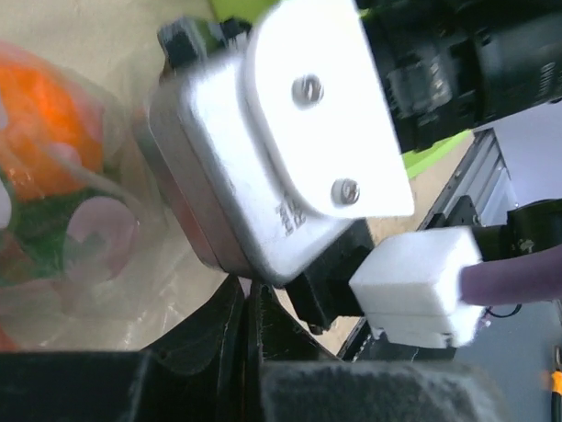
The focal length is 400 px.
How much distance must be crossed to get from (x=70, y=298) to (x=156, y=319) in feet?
0.17

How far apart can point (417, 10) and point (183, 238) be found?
17.2 cm

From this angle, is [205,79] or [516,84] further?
[516,84]

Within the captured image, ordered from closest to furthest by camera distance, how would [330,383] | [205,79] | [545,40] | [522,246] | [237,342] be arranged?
1. [330,383]
2. [205,79]
3. [237,342]
4. [545,40]
5. [522,246]

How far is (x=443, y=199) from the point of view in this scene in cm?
50.9

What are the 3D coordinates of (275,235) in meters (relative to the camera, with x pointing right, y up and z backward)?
(-0.001, -0.005, -0.073)

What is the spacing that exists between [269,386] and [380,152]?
0.06 meters

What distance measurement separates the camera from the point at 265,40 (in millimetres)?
64

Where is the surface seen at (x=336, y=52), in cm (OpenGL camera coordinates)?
(1.0, 2.8, -7.0)

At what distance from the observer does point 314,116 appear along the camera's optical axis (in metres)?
0.07

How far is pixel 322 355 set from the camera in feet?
0.26

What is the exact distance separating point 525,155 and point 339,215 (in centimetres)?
71.0

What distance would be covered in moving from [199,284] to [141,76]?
13.3cm

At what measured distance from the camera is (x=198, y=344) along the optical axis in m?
0.08

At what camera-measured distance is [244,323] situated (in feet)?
0.32

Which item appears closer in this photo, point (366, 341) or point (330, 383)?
point (330, 383)

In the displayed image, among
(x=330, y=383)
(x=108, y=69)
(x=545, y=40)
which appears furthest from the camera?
(x=108, y=69)

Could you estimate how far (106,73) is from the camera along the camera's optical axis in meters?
0.22

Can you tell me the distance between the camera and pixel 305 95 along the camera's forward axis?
0.217ft

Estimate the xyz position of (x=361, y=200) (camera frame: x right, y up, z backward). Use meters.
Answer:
(0.015, 0.002, -0.075)

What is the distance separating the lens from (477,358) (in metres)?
0.49

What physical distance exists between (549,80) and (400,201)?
0.295 ft
